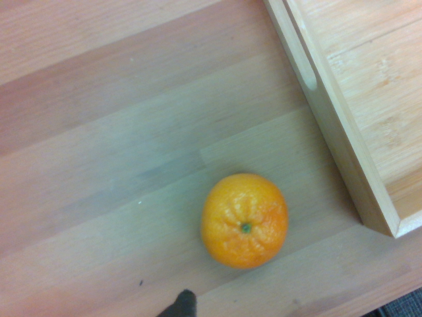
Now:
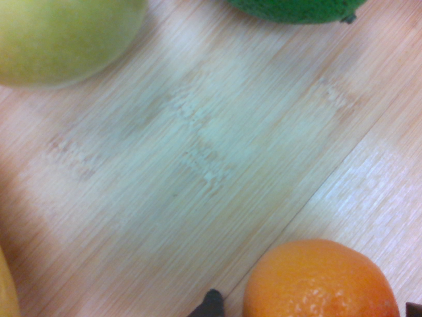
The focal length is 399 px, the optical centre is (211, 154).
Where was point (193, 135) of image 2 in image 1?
out of view
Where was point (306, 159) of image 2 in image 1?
out of view
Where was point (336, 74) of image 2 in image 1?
out of view
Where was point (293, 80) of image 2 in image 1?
out of view
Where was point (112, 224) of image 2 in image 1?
out of view
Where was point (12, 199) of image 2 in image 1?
out of view
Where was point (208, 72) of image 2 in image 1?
out of view
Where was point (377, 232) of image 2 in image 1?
out of view
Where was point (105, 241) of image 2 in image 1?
out of view
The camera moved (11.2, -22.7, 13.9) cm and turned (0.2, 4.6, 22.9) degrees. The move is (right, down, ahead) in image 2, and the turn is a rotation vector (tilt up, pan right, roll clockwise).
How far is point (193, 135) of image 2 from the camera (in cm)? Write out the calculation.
Match in image 1: out of view, so can't triangulate
Depth ≈ 17.2 cm
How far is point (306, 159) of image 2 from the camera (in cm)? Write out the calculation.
Match in image 1: out of view, so can't triangulate
Depth ≈ 17.6 cm
